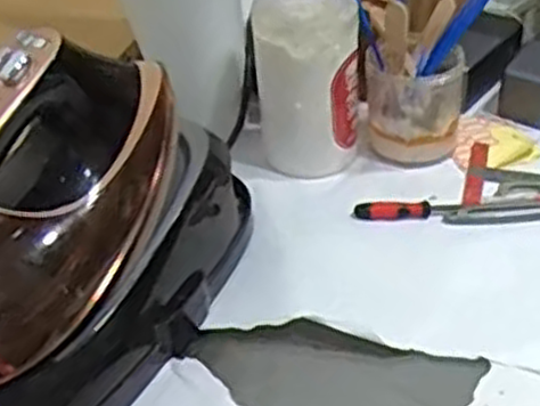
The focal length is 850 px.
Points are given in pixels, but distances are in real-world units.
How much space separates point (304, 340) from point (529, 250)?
187 millimetres

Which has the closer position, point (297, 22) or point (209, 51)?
point (297, 22)

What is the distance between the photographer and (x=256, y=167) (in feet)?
2.376

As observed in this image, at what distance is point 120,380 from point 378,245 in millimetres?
219

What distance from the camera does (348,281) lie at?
0.624 meters

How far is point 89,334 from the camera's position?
1.723ft

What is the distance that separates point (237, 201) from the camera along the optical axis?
2.182 feet

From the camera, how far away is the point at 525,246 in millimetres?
635

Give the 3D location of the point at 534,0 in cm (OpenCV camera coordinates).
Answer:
(54.1, -41.4, 169.0)

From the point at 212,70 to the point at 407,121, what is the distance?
171mm

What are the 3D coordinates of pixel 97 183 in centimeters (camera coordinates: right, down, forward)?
(-10.5, -1.3, 53.7)

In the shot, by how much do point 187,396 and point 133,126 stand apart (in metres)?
0.173

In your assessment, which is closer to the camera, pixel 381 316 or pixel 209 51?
pixel 381 316

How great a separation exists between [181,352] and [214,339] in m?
0.025

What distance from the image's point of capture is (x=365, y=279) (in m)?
0.626

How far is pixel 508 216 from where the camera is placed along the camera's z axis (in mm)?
666

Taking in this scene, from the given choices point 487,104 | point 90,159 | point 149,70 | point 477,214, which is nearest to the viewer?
point 90,159

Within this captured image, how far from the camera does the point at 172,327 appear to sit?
561mm

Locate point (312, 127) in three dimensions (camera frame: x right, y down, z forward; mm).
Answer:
(35, -61, 690)

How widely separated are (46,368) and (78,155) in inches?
5.00

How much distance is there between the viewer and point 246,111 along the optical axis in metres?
0.763

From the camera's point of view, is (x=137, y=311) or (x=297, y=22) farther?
(x=297, y=22)

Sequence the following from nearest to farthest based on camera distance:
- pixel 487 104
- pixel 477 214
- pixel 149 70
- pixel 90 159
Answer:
1. pixel 90 159
2. pixel 149 70
3. pixel 477 214
4. pixel 487 104
